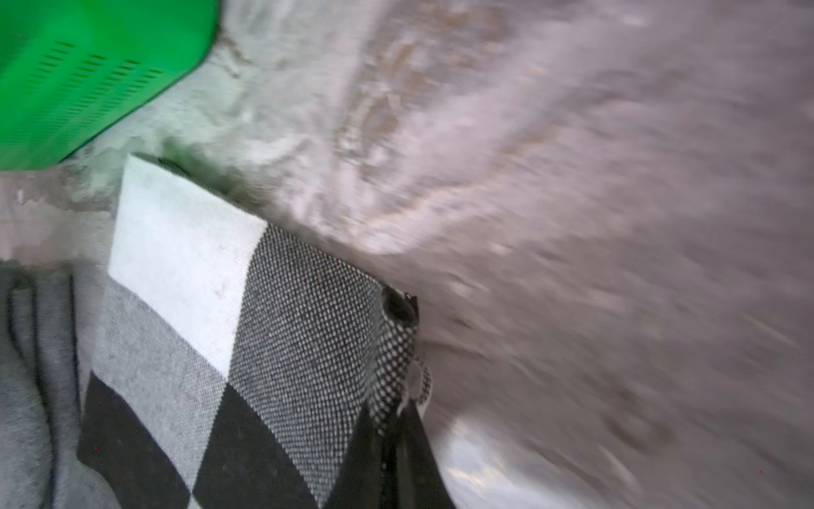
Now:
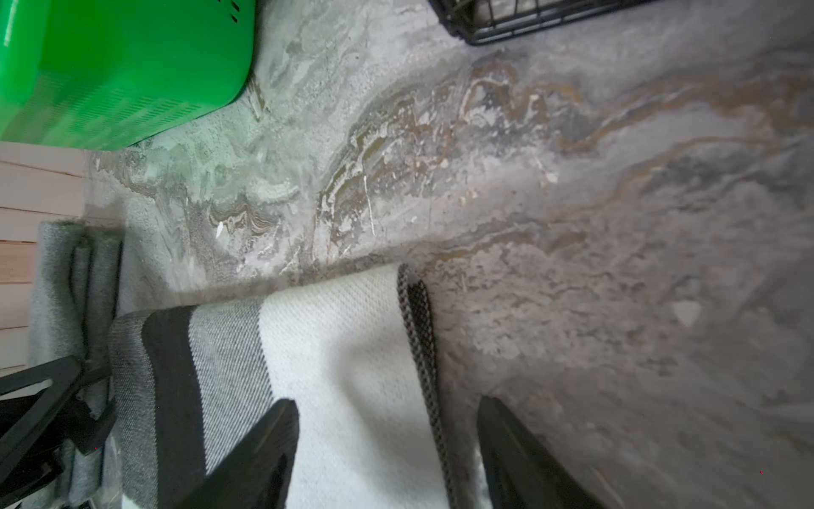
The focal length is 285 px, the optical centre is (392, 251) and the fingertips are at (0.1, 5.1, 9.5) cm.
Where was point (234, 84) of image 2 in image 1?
[198, 40]
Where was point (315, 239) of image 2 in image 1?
[339, 184]
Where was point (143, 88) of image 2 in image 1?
[91, 41]
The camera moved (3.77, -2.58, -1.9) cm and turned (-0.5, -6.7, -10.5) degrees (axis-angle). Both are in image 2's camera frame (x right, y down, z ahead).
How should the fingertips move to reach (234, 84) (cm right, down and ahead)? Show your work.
Match in image 1: (198, 40)
Lens distortion: small
Without the rotation = (198, 40) rotated by (0.5, 6.7, 10.5) degrees = (280, 22)
Parallax in y = 22 − 84 = -62 px
Pixels from centre = 22 − 251 = -229 px
Depth = (focal length × move down − pixels from centre × move ahead) ÷ parallax = (285 × (-2.58) − (-229) × (-1.9)) ÷ (-62) = (-735.3 − 435.1) ÷ (-62) = -1170.4 ÷ (-62) = 18.9 cm
Right of the camera ≈ -10.5 cm
Down from the camera ≈ -10.4 cm
From the fingertips = (right, down, depth) − fingertips = (-10.5, -10.4, 18.9) − (0.1, 5.1, 9.5) = (-10.6, -15.5, 9.4) cm
Between the fingers? no
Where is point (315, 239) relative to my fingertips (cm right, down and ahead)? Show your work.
Match in image 1: (339, 184)
Lens distortion: small
Without the rotation = (339, 184) rotated by (0.5, 6.7, 10.5) degrees = (386, 177)
Parallax in x = 386 − 315 = 71 px
Pixels from centre = 386 − 392 = -6 px
Depth = (focal length × move right − pixels from centre × move ahead) ÷ parallax = (285 × 3.77 − (-6) × (-1.9)) ÷ 71 = (1074.45 − 11.4) ÷ 71 = 1063.05 ÷ 71 = 15.0 cm
Right of the camera = (x − centre x) × depth ÷ focal length = (315 − 392) × 15.0 ÷ 285 = -4.1 cm
Down from the camera = (y − centre y) × depth ÷ focal length = (239 − 251) × 15.0 ÷ 285 = -0.6 cm
From the fingertips = (right, down, depth) − fingertips = (-4.1, -0.6, 15.0) − (0.1, 5.1, 9.5) = (-4.2, -5.7, 5.5) cm
Between the fingers? no
